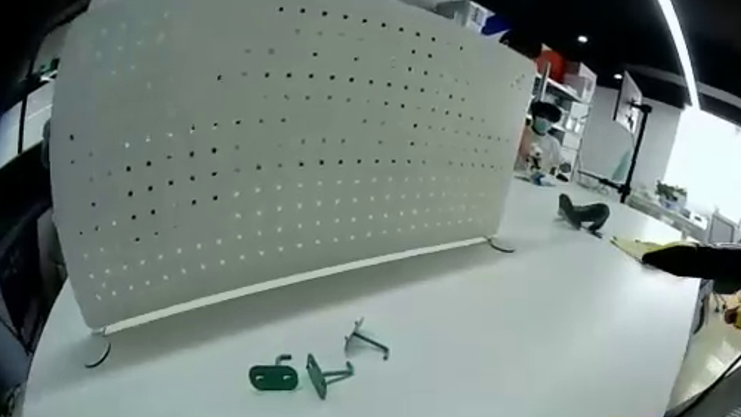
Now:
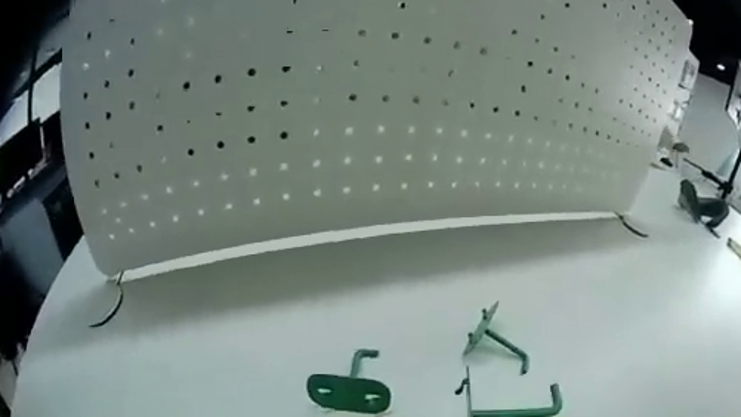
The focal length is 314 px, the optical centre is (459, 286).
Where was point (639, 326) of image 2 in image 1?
[487, 320]
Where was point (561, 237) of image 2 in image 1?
[427, 265]
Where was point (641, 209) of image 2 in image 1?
[511, 229]
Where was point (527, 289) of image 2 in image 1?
[392, 306]
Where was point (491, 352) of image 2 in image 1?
[361, 348]
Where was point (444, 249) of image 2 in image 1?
[333, 287]
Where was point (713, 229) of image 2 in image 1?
[596, 231]
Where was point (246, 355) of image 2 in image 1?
[208, 368]
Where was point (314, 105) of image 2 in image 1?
[234, 197]
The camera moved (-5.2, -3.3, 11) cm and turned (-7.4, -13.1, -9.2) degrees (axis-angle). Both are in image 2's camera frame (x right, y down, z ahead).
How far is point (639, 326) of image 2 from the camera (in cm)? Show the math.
In image 1: (487, 320)
Lens distortion: too large to triangulate
Depth by eye ~ 25.8 cm
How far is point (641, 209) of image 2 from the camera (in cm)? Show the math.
In image 1: (511, 229)
Lens distortion: too large to triangulate
Depth by eye ~ 54.5 cm
